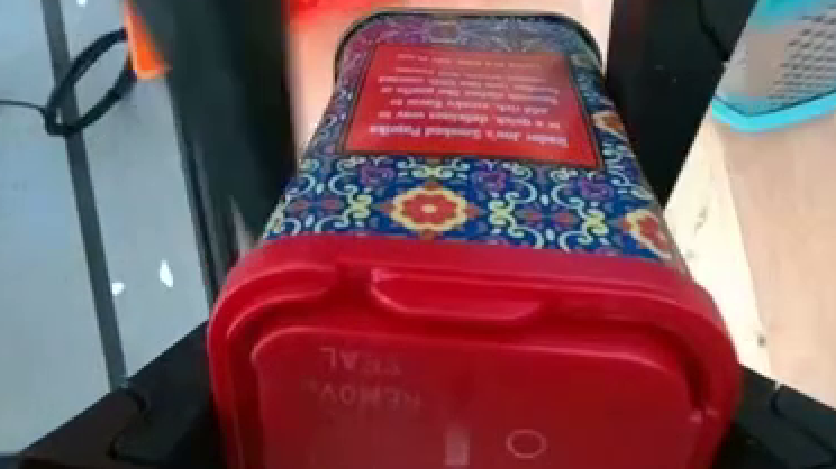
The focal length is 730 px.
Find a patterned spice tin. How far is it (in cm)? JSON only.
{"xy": [466, 187], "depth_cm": 7.1}
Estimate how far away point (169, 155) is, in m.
1.638
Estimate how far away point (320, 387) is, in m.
0.064
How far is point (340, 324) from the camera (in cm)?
6.1
